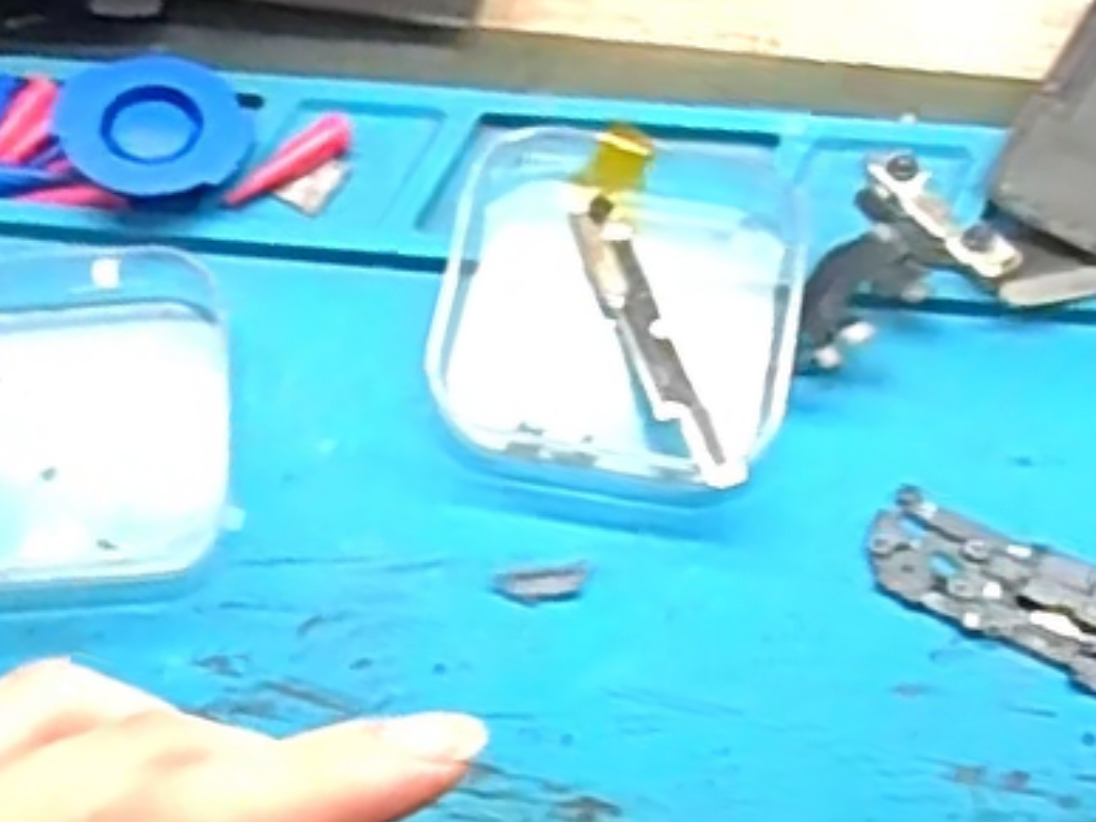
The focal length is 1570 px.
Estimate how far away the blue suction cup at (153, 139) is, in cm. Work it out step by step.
Edges: (53, 129), (254, 129)
Real size ≈ 3.9 cm
Size in the image = 254 - 53 = 201 px
Distance from the camera = focal length × real size / size in the image = 1570 × 3.9 / 201 = 30.5 cm
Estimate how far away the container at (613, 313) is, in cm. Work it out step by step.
Edges: (433, 313), (798, 310)
Real size ≈ 6.7 cm
Size in the image = √((798 - 433)² + (313 - 310)²) = 365 px
Distance from the camera = focal length × real size / size in the image = 1570 × 6.7 / 365 = 28.8 cm
